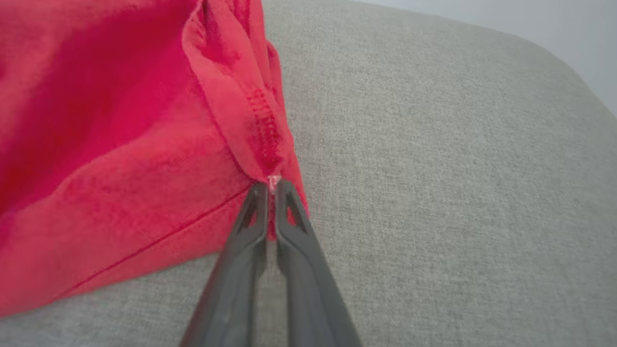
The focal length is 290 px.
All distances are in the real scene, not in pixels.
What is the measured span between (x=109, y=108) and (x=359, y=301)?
138 millimetres

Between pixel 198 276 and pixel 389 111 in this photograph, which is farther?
pixel 389 111

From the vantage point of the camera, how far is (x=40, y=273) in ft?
0.289

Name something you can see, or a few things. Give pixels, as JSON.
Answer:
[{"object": "garment", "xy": [55, 136]}]

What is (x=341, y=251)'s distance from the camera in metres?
0.122

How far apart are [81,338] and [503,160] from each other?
0.215m

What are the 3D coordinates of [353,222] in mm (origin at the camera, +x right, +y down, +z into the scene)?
(19, 21, 130)

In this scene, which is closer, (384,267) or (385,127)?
(384,267)

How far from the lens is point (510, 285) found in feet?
0.433

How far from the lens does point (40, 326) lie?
86 mm

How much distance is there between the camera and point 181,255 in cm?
10.5

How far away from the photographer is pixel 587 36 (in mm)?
459

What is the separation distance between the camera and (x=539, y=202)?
0.165 meters

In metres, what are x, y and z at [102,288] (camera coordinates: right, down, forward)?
(-0.071, 0.040, 0.096)

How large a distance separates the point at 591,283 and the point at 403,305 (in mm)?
100

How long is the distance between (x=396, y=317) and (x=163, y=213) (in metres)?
0.095

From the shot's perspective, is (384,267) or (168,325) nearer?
(168,325)

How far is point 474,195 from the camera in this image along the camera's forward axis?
15.6 cm
